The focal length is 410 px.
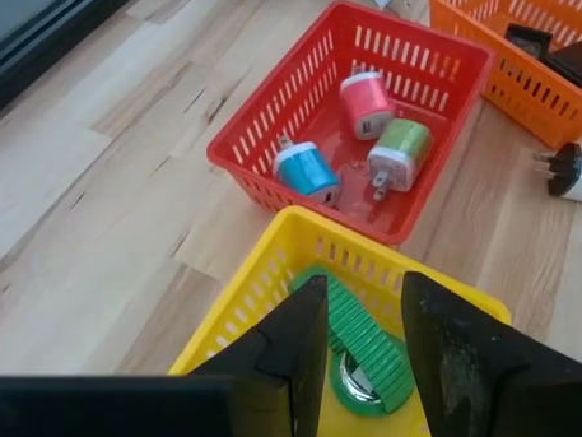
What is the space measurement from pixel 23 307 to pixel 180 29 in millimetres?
246

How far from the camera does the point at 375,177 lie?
0.824 feet

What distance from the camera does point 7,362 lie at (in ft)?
0.767

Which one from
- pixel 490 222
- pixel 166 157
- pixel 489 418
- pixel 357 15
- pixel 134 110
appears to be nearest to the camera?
pixel 489 418

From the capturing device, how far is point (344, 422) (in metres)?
0.200

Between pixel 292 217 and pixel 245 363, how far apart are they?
138 millimetres

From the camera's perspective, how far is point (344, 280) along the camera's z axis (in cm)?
21.4

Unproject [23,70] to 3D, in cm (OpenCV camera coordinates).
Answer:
(-20.2, -11.3, 33.4)

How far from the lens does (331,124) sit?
293 mm

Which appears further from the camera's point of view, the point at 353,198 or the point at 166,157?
the point at 166,157

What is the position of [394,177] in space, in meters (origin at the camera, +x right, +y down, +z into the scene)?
(0.063, -0.025, 0.246)

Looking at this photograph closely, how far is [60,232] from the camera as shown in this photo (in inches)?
10.69

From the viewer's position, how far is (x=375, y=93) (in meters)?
0.264

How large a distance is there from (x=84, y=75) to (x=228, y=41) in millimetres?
116

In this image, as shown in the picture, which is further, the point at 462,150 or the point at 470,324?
the point at 462,150

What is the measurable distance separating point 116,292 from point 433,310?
213 mm

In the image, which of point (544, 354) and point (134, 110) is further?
point (134, 110)

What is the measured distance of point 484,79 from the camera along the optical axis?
0.231 metres

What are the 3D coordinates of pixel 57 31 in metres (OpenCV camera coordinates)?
(-0.185, -0.150, 0.348)

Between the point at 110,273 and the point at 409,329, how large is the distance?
0.681 ft

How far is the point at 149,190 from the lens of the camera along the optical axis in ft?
0.923

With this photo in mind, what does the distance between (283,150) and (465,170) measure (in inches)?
4.82

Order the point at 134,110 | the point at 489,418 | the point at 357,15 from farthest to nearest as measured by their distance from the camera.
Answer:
1. the point at 134,110
2. the point at 357,15
3. the point at 489,418
